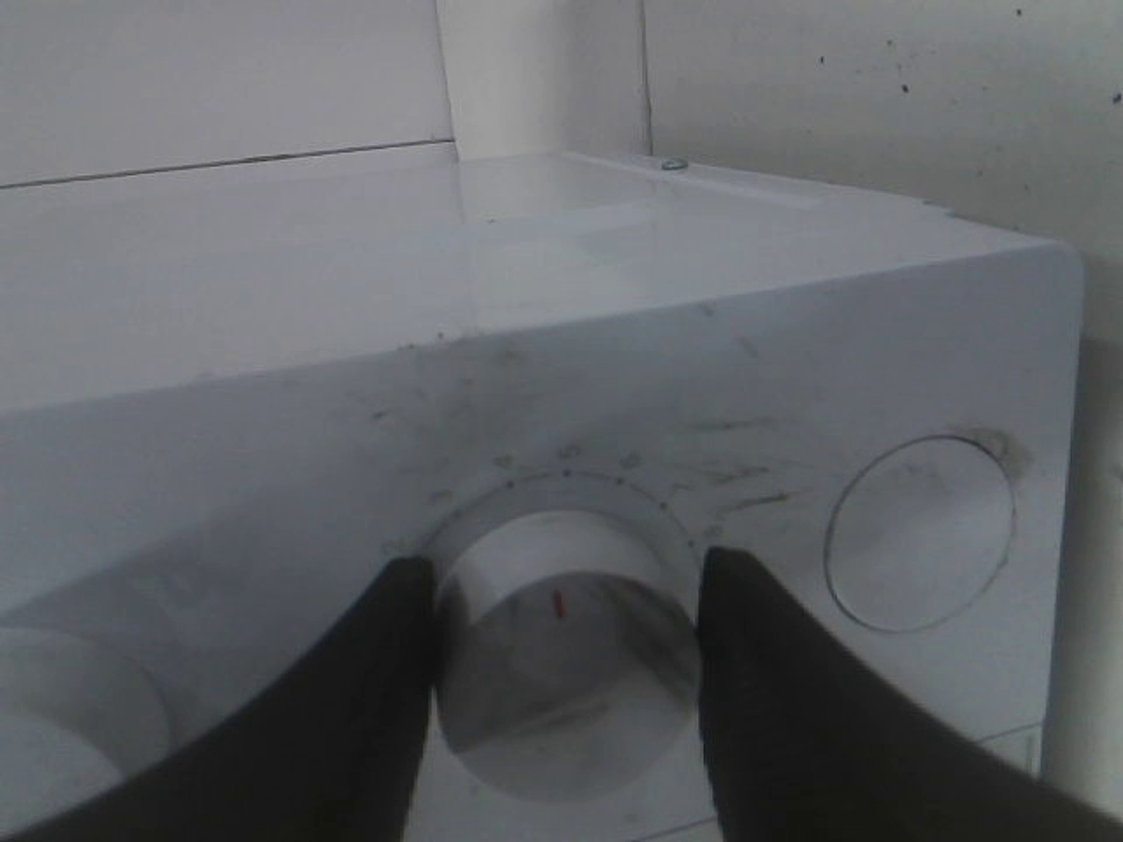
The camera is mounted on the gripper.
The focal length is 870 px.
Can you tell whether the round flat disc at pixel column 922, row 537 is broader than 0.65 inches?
yep
